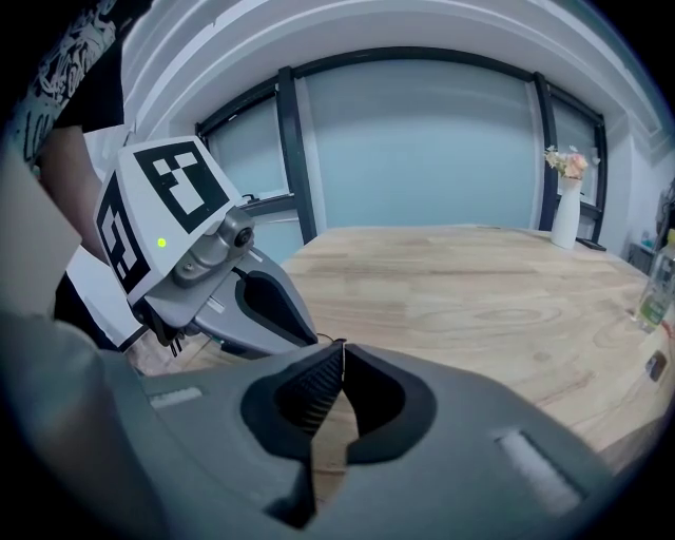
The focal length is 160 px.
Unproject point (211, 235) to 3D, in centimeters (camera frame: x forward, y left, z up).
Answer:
(9.1, 8.7, 2.3)

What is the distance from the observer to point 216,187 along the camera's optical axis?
3.42 inches

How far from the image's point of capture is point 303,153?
89.0 cm

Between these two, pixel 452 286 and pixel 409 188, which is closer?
pixel 452 286

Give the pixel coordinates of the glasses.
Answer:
[325,339]

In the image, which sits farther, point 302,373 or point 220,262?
point 220,262

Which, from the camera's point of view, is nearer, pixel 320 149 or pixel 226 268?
pixel 226 268

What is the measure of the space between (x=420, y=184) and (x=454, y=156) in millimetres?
283

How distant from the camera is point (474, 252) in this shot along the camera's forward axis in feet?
1.075

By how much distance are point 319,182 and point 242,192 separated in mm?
711

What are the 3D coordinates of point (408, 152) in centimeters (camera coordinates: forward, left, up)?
(78.3, -41.9, 70.0)

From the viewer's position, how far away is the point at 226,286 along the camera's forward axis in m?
0.100

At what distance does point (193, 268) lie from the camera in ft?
0.242

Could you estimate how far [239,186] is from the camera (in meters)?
1.138

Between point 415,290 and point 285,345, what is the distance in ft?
0.672

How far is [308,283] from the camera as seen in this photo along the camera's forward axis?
0.300 metres

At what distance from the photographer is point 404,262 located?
32.9 cm

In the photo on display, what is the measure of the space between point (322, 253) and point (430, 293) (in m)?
0.294
